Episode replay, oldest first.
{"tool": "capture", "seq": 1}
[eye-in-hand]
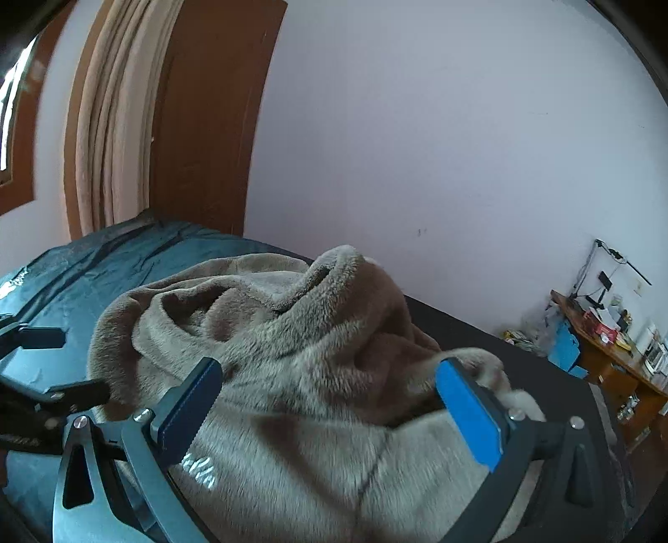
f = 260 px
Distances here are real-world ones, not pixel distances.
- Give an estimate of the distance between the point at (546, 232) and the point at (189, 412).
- Roughly 1.59 m.
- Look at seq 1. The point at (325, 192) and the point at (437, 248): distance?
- Roughly 0.72 m.
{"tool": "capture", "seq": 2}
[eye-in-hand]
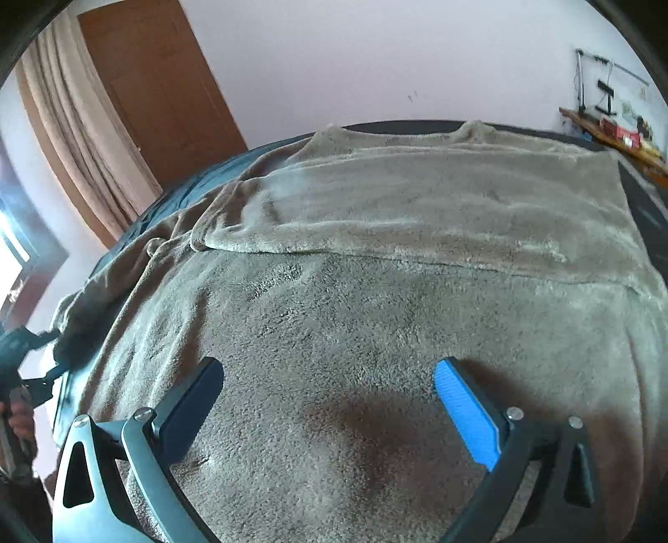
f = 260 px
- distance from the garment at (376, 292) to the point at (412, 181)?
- Roughly 0.10 m.
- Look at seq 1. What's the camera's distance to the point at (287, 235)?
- Roughly 1.65 m.
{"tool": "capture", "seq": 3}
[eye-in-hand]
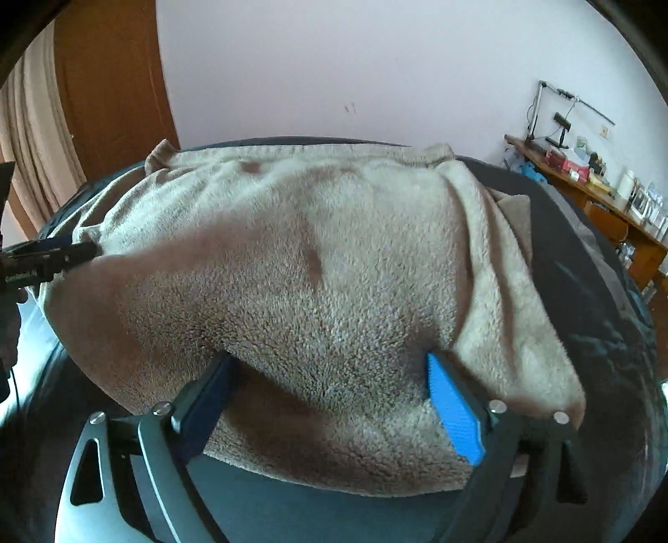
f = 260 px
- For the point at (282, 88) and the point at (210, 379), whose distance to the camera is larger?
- The point at (282, 88).
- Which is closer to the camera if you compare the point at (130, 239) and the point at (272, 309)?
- The point at (272, 309).
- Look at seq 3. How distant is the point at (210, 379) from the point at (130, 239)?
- Roughly 0.13 m.
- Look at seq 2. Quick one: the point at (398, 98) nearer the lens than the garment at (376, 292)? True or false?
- False.
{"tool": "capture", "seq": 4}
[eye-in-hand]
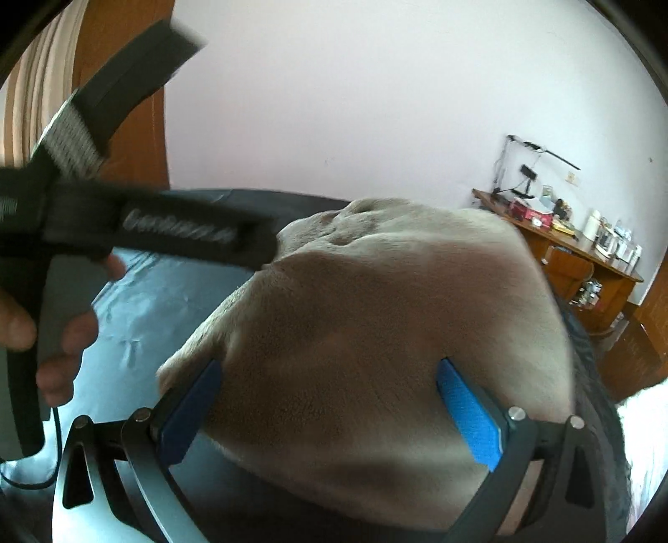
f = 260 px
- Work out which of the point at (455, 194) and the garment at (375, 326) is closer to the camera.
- The garment at (375, 326).
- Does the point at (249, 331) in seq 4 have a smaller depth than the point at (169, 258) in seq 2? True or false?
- True.
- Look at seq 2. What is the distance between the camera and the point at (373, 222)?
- Roughly 0.17 m.
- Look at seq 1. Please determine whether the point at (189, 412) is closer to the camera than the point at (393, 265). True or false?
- True.
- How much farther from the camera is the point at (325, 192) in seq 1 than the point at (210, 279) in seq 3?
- 1.33 m.
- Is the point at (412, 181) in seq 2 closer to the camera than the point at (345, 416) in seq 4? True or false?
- False.
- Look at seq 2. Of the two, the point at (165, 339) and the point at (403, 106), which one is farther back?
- The point at (403, 106).
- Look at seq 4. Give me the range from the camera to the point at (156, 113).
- Roughly 1.19 m.
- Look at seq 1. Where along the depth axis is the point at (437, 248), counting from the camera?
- Roughly 1.33 m.
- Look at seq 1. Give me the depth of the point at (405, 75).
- Roughly 0.98 m.
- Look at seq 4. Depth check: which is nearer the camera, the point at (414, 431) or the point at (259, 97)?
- The point at (414, 431).
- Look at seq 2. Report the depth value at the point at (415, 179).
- Roughly 0.19 m.
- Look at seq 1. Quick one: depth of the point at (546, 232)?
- Roughly 1.03 m.
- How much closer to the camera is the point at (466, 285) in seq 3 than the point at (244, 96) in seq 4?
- 1.12 m.
